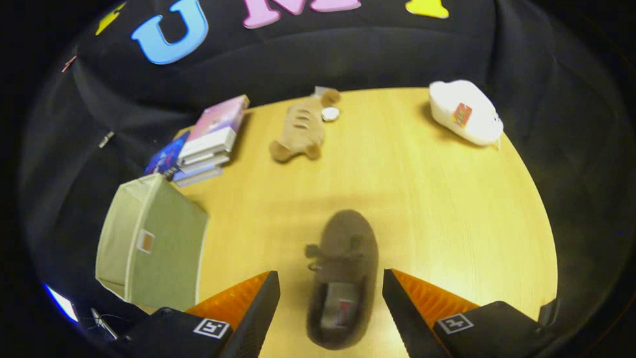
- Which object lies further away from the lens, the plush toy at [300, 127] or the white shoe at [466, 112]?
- The plush toy.
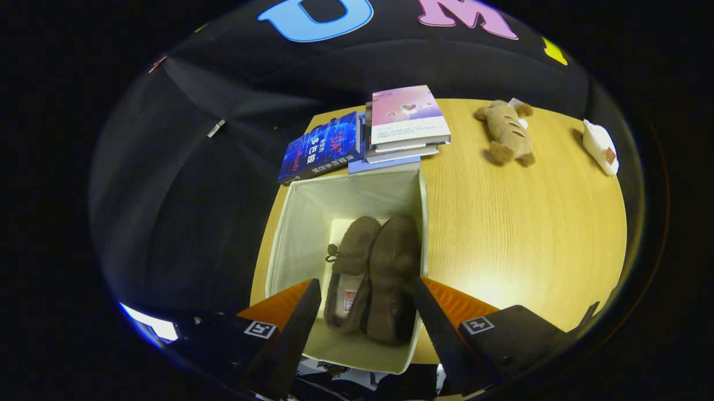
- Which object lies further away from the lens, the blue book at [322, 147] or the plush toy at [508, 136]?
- The blue book.
